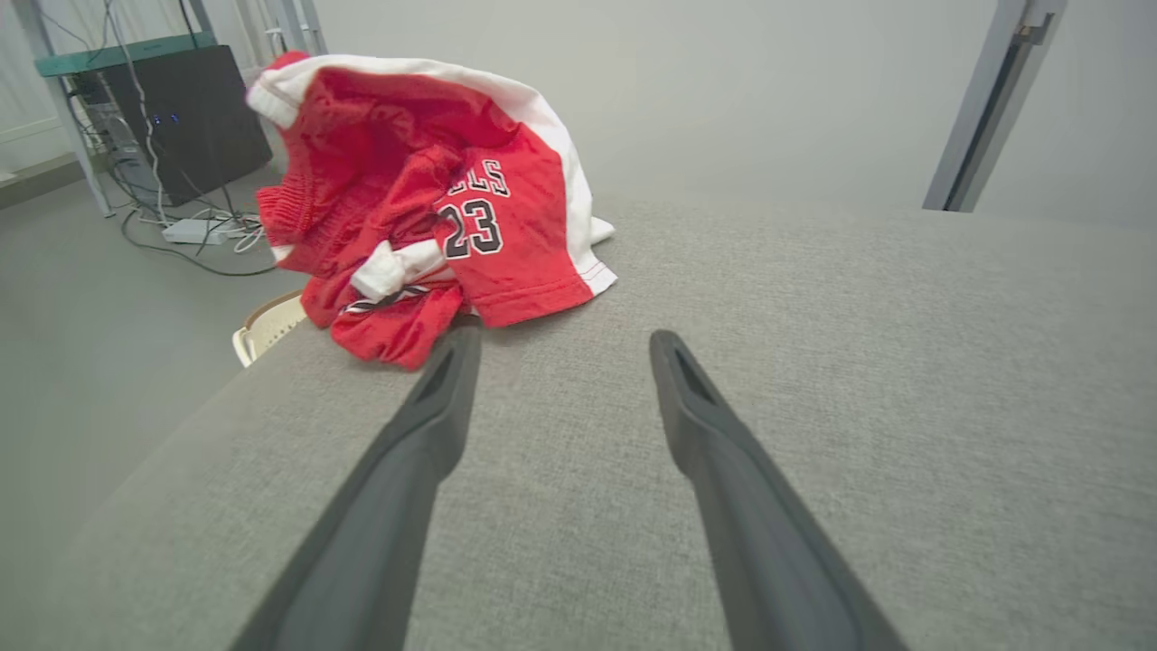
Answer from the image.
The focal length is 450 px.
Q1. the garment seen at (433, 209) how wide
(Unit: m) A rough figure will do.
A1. 0.19 meters.

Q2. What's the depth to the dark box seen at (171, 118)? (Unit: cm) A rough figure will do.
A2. 118 centimeters.

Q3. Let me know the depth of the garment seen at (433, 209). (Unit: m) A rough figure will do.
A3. 0.24 meters.

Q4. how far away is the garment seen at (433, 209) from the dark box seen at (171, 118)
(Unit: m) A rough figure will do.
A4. 1.49 meters.

